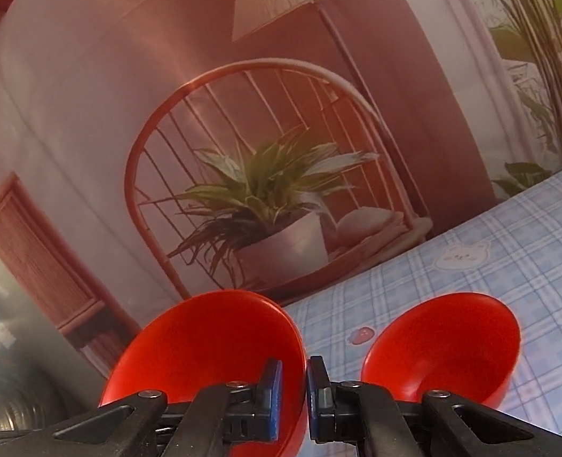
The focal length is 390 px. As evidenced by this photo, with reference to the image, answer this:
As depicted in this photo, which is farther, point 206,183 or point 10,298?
point 10,298

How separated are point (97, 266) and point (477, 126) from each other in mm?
661

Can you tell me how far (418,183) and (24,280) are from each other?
74.9cm

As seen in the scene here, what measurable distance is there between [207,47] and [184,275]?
0.364 meters

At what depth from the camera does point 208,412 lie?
7.8cm

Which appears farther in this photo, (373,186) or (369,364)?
(373,186)

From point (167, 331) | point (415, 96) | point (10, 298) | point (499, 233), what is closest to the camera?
point (167, 331)

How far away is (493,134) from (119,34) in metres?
0.559

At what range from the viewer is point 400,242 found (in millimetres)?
600

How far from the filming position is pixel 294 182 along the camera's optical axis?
1.875 ft

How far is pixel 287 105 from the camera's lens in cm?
52.6

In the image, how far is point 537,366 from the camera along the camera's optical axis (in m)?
0.234

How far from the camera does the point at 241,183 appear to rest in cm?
57.7

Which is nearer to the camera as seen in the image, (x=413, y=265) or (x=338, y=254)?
(x=413, y=265)

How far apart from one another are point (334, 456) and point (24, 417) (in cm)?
142.0

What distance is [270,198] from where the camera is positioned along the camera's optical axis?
58.4 centimetres

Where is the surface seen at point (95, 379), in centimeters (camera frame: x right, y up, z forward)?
(-70.7, -55.2, 131.5)

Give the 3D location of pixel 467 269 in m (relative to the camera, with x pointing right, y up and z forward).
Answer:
(0.190, -0.039, 0.375)

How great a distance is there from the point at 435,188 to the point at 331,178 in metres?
0.160

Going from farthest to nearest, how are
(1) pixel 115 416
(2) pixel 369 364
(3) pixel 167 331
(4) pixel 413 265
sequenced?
(4) pixel 413 265 > (2) pixel 369 364 > (3) pixel 167 331 > (1) pixel 115 416

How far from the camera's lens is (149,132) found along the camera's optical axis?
1.812 ft

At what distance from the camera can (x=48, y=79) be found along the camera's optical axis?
1.725 ft

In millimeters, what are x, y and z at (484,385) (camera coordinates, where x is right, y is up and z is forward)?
(147, -110, 244)
